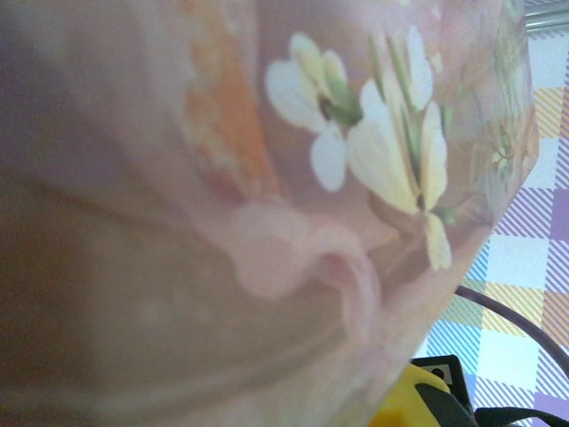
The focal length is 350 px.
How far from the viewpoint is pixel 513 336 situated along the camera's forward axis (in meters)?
0.615

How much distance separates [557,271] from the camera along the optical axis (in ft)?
1.936

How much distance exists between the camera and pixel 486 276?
25.15 inches

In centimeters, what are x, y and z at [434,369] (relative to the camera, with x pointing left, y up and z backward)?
(-7.4, -7.4, -16.5)

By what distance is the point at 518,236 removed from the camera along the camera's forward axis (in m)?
0.619

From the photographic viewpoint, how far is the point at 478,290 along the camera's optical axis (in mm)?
644

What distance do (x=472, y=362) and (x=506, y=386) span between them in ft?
0.202

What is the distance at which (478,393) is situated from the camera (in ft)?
2.085

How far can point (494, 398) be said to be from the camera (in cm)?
62.3

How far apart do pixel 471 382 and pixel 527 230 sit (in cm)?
29.7

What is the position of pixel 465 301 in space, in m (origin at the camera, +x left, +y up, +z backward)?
(-0.351, -0.163, -0.653)

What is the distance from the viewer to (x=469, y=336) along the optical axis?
2.121ft

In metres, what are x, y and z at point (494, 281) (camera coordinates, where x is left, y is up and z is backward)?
(-0.394, -0.122, -0.632)

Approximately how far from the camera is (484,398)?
63.0cm
